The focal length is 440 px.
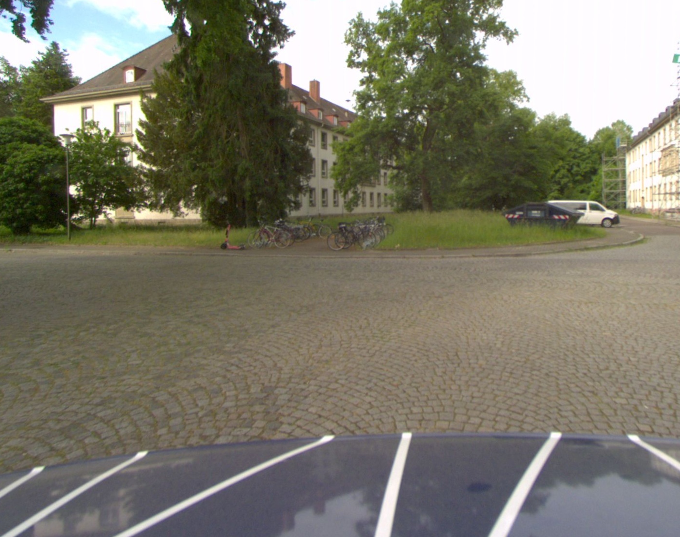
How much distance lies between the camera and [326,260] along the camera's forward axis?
50.6 feet

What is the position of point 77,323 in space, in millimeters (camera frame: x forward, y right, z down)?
(7945, -4071, 799)

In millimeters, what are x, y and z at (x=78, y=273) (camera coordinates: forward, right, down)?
(13848, -7179, 37)

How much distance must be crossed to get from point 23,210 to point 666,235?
33.5 m

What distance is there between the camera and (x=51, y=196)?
26598mm

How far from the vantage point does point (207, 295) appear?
9.33 m

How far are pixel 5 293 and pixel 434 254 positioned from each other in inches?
452

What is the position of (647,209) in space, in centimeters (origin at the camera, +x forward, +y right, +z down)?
(5662, 4408, -821)

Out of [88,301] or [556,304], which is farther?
[88,301]

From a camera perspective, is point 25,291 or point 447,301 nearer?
point 447,301

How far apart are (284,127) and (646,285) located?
65.4 ft

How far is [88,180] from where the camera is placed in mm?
25908

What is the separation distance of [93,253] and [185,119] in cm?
815

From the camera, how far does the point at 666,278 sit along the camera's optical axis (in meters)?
8.39

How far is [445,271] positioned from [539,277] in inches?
91.2

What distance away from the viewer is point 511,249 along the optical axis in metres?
15.8

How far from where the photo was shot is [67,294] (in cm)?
1055

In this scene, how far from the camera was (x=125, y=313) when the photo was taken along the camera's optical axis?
8394 millimetres

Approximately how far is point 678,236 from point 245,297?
21169 millimetres

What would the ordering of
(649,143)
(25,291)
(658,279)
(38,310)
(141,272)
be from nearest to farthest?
(658,279), (38,310), (25,291), (141,272), (649,143)

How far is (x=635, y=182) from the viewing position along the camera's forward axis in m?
69.3

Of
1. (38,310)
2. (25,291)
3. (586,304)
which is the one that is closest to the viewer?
(586,304)

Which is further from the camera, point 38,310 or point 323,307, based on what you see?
point 38,310
